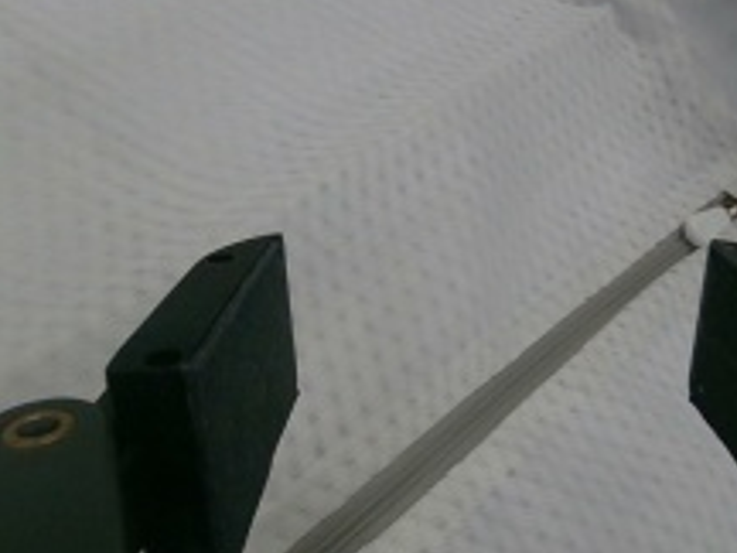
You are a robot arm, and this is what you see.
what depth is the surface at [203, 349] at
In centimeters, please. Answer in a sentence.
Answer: The z-distance from the camera to the surface at [203, 349] is 8.0 centimeters.
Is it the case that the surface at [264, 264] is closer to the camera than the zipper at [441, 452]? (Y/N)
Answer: Y
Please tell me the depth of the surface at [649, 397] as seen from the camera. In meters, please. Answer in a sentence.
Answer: The surface at [649, 397] appears at a camera distance of 0.203 meters.
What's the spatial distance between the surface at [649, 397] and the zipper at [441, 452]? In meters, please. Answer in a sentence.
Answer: The surface at [649, 397] and the zipper at [441, 452] sit about 0.068 meters from each other.
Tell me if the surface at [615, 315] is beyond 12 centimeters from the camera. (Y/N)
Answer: Y
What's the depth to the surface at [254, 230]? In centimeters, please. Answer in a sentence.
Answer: Along the camera's viewing axis, the surface at [254, 230] is 19.2 centimeters out.
